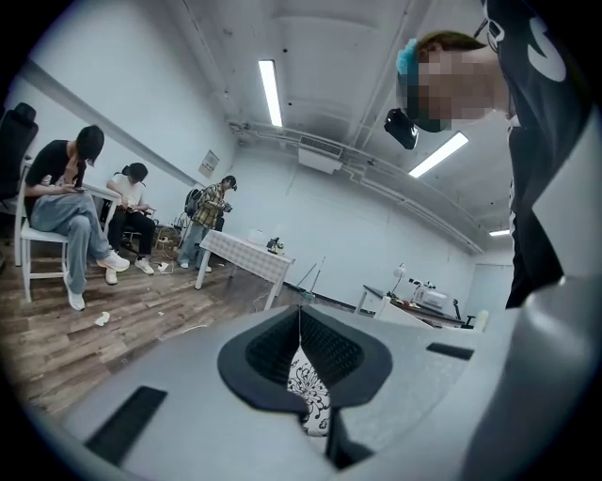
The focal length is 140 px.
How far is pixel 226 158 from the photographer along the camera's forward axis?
3.147 meters

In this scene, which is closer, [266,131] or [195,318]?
[195,318]

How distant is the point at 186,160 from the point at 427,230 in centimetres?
599.5

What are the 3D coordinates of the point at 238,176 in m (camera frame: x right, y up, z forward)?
(-1.582, 1.590, 3.418)

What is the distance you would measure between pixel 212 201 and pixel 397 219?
4.080m

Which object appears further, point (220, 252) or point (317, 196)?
point (317, 196)

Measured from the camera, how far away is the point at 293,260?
2328 millimetres

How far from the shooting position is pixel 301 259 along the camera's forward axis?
10.558 feet

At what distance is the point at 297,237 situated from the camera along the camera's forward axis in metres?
3.261

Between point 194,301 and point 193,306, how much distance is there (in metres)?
0.113

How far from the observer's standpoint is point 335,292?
3.114 meters

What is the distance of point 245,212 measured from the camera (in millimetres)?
3329

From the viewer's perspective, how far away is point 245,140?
3.278 metres

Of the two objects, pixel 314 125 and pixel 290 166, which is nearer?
pixel 314 125

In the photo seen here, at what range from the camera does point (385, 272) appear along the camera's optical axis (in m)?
3.092

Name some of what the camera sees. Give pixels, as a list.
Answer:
- cushion (308, 395)

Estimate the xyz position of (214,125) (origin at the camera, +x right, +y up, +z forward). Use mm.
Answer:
(-1773, 2363, 2287)

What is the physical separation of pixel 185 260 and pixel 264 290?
1404 mm
